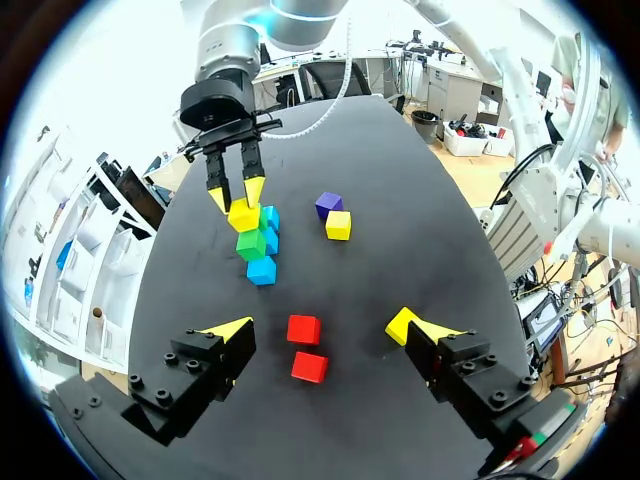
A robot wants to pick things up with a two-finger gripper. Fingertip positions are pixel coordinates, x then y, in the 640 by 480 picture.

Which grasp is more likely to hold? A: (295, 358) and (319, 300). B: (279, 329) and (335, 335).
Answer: B

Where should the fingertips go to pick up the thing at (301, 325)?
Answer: [[285, 329], [328, 334]]

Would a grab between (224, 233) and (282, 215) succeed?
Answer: Yes

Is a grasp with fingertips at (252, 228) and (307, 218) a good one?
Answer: No

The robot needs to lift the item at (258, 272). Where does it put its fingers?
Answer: [[225, 234], [280, 219]]

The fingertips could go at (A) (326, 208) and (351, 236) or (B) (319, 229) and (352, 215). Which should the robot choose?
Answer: B

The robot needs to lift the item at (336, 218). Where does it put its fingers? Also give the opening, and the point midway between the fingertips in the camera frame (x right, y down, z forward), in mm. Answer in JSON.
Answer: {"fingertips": [[311, 227], [358, 212]], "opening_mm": 76, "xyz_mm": [8, -38, 322]}

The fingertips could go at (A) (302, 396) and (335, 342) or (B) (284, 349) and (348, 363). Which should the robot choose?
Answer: A

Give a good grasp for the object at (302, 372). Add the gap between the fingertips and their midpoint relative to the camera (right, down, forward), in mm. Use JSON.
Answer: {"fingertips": [[291, 361], [335, 372]], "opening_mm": 54, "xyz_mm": [-19, 141, 211]}

